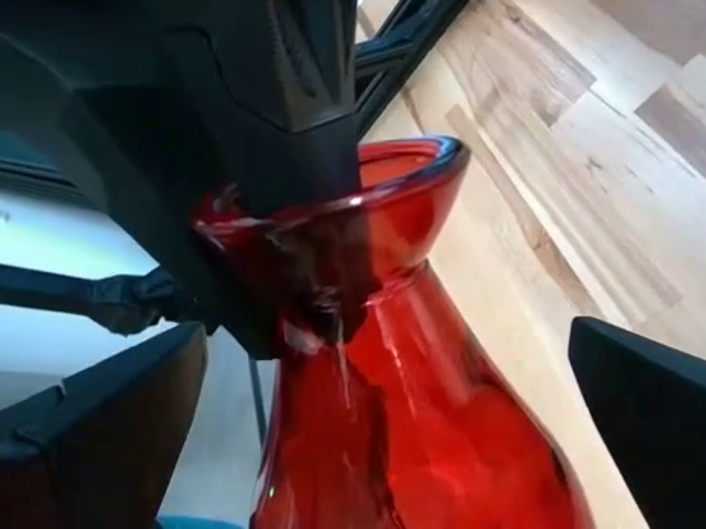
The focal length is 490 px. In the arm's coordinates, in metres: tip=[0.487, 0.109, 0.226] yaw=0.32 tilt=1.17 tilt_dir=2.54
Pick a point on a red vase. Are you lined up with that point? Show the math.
Red vase: pixel (410, 447)
Where the gripper would land, going straight down: (391, 342)
Gap right in the image ≈ 0.016 m
Gap up in the image ≈ -0.023 m
Image right, in the arm's axes = (cos(yaw), sin(yaw)) = (cos(0.32), sin(0.32)) = (0.949, 0.315)
Image up, in the arm's axes = (-sin(yaw), cos(yaw)) = (-0.315, 0.949)
Move = gap right · image right + gap up · image up = 0.016 · (0.949, 0.315) + (-0.023) · (-0.315, 0.949) = (0.022, -0.017) m
Target = tip + move = (0.487, 0.109) + (0.022, -0.017) = (0.509, 0.092) m
Distance to move = √(0.022² + (-0.017)²) = 0.028 m
Lined up (within 0.02 m)? 0.028 ≥ 0.02, so no
